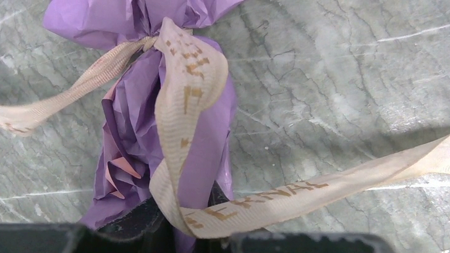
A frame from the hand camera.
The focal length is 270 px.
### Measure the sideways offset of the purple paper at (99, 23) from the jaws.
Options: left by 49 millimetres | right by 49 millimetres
left by 49 millimetres

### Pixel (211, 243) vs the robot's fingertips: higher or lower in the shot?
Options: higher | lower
lower

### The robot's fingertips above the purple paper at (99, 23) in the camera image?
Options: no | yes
no

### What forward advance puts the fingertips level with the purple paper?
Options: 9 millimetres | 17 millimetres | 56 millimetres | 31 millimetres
56 millimetres

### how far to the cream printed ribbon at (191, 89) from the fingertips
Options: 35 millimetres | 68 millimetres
68 millimetres

